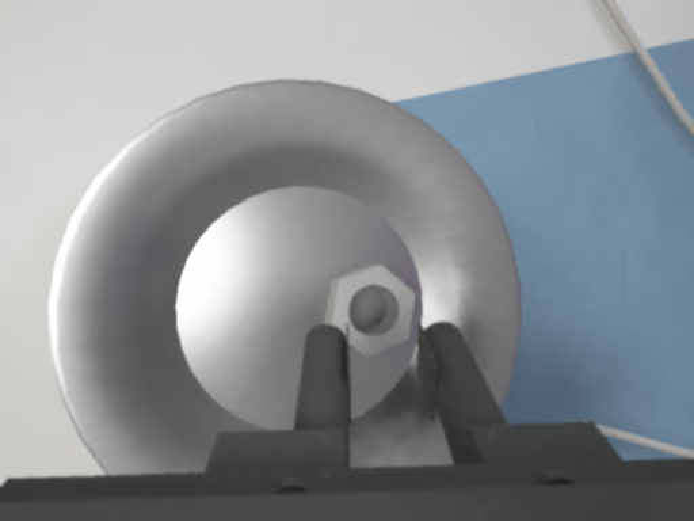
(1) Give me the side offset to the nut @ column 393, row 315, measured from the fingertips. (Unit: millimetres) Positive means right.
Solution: 16
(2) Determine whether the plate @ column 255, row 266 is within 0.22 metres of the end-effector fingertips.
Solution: yes
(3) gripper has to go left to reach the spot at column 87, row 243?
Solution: yes
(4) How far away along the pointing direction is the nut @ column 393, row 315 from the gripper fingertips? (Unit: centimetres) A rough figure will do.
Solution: 9
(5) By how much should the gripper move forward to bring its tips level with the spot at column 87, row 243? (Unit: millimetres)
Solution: 81
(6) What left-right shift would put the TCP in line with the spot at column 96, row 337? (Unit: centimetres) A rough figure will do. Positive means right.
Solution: -12
